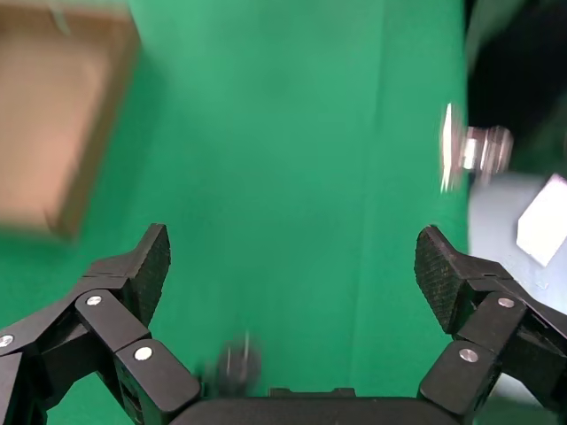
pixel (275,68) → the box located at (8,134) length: 28 cm
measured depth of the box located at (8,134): 38 cm
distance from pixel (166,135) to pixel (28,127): 14 cm
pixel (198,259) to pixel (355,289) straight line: 15 cm
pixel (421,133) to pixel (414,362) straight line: 23 cm
